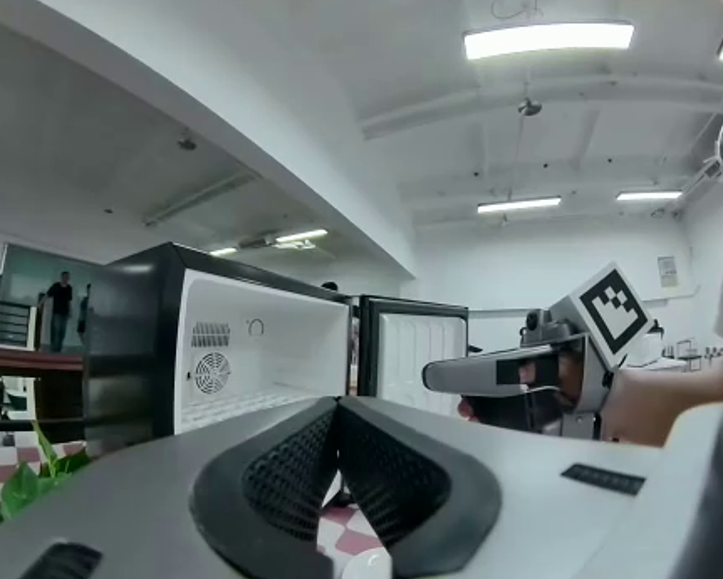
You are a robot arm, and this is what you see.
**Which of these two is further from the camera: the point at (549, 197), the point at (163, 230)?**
the point at (163, 230)

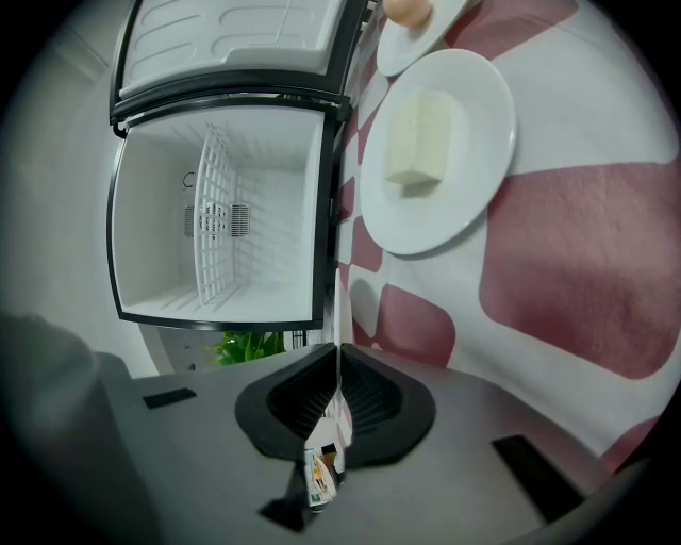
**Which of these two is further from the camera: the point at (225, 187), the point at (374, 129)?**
the point at (225, 187)

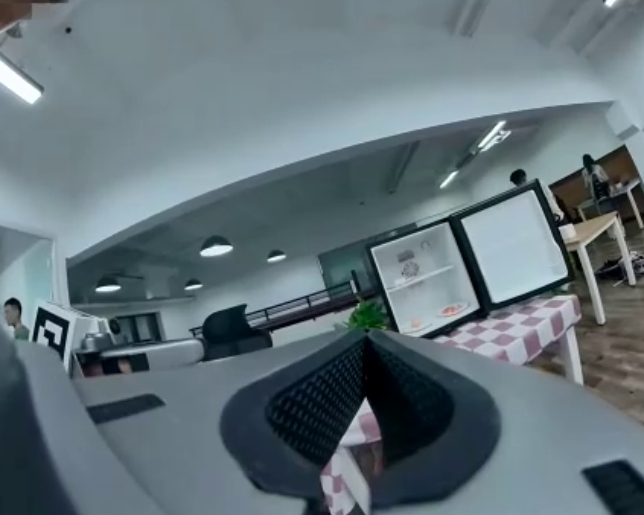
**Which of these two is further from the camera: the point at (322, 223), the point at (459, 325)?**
the point at (322, 223)

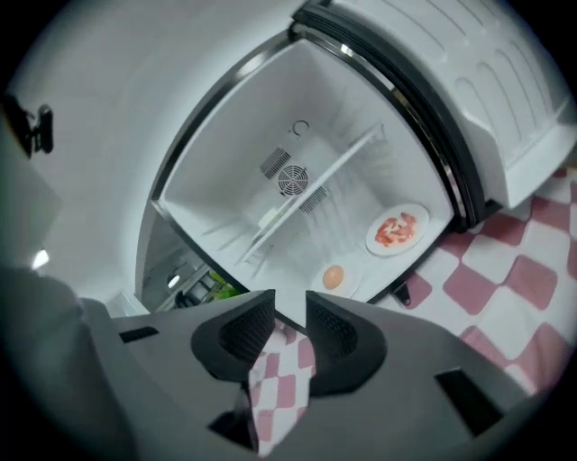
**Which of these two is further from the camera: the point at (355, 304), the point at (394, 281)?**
the point at (394, 281)

